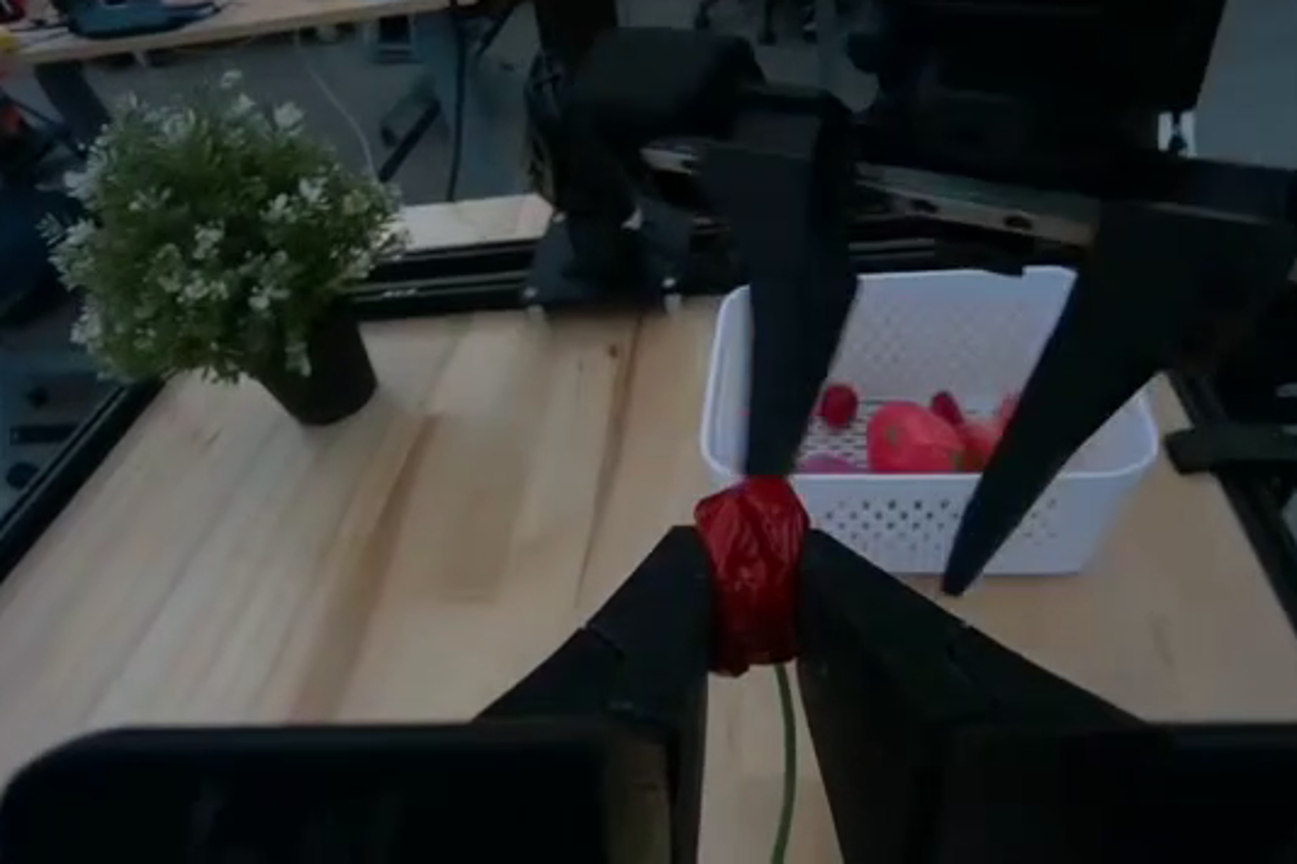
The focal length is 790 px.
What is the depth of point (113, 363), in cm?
45.0
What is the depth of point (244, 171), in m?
0.438
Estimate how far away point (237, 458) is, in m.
0.549
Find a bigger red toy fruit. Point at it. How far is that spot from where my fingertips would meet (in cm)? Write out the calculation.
Where the fingertips would meet: pixel (749, 570), depth: about 11.0 cm
Bigger red toy fruit: pixel (911, 439), depth: about 40.8 cm
Forward = object depth - fingertip depth = 40.8 - 11.0 = 29.8 cm
Right of the fingertips: about 11.1 cm
Down from the fingertips: about -1.6 cm
Total distance = sqrt(forward^2 + right^2 + down^2) = sqrt(29.8^2 + 11.1^2 + (-1.6)^2) = 31.8 cm
